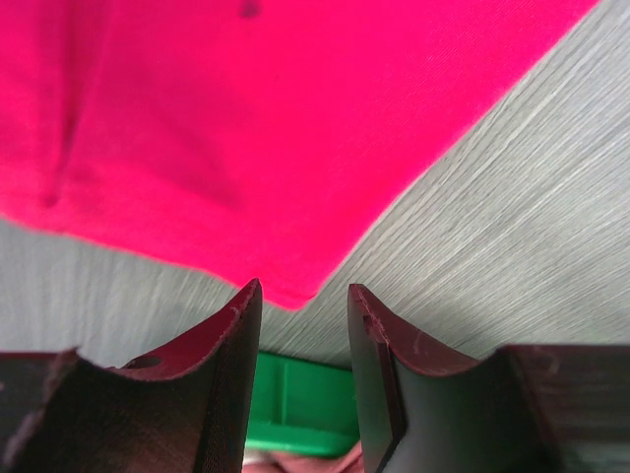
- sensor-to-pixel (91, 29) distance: 0.11 metres
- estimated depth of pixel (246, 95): 0.12 metres
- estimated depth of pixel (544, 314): 0.24 metres
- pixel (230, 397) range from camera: 0.08 metres
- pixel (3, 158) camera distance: 0.14 metres
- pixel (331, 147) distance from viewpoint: 0.14 metres
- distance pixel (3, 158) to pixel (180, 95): 0.07 metres
